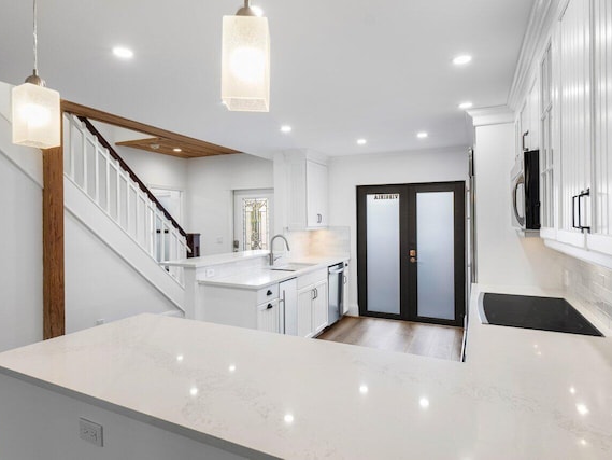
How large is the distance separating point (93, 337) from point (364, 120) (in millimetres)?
2915

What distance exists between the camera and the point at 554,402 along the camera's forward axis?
1025mm

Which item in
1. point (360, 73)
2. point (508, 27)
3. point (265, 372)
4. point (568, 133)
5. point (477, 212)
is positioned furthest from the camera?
point (477, 212)

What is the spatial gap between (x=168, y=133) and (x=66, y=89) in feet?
5.30

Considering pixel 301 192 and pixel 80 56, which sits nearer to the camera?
pixel 80 56

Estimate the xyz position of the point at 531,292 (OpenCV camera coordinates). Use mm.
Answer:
(1675, 464, 2824)

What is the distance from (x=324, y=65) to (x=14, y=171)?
2777mm

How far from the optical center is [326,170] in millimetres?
5592

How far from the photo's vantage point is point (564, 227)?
1.51m

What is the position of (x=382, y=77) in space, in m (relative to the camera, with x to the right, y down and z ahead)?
(0.51, -1.02, 2.53)

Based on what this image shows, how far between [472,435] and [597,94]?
100 cm

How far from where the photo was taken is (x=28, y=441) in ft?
4.18

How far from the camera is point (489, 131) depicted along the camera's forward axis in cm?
316

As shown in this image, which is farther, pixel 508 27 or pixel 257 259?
pixel 257 259

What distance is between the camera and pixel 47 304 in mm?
3291

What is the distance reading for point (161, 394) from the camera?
104 centimetres

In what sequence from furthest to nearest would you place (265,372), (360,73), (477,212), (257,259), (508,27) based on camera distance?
(257,259)
(477,212)
(360,73)
(508,27)
(265,372)

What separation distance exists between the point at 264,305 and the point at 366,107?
6.33 ft

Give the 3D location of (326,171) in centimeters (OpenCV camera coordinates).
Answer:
(30, -86, 559)

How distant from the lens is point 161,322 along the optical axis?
178 centimetres

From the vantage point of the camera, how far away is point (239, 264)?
156 inches

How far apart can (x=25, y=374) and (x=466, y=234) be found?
15.3ft

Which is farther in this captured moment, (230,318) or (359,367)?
(230,318)
